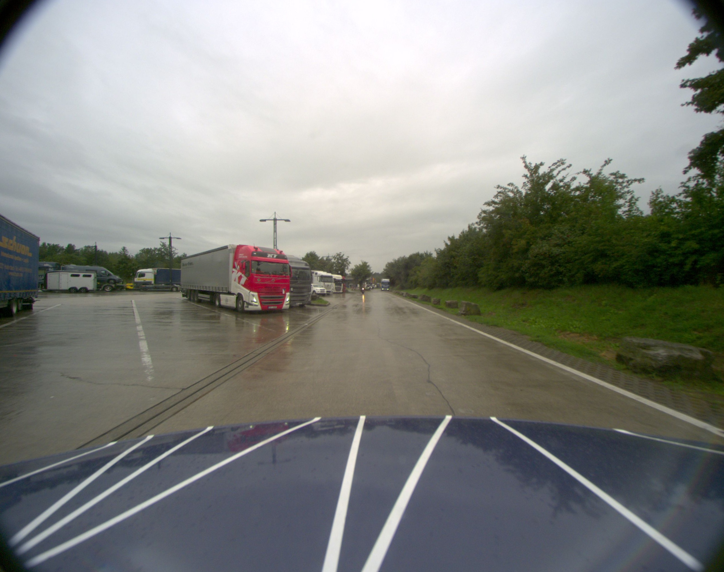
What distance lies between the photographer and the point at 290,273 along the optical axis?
15.3 metres

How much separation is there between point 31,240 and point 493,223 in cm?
2410

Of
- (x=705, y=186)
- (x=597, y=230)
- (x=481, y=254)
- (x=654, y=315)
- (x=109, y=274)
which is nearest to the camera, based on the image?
(x=654, y=315)

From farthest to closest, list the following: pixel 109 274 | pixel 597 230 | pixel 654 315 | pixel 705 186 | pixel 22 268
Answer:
pixel 109 274, pixel 22 268, pixel 597 230, pixel 705 186, pixel 654 315

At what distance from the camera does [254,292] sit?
13443mm

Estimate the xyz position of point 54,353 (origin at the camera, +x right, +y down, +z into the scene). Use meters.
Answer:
(-7.40, 1.55, 6.08)

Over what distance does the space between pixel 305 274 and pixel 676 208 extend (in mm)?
18719

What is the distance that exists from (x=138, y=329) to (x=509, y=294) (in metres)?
18.3

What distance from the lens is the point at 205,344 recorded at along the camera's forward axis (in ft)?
24.6

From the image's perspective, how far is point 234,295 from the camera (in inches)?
665

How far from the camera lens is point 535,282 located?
42.6 ft

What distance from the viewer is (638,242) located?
7.97m

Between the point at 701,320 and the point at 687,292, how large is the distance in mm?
1841

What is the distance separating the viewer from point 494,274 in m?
17.0

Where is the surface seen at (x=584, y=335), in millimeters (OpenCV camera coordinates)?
(6598, 1375, 7590)

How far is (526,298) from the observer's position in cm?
1315

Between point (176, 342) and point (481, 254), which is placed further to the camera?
point (481, 254)

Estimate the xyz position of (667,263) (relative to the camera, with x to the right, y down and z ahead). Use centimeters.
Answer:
(918, -76, 768)

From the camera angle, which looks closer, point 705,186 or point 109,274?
point 705,186

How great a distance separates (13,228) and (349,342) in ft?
48.7

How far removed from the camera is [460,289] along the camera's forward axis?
78.7 ft

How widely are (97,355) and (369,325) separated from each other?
7.98 meters

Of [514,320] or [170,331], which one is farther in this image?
[514,320]
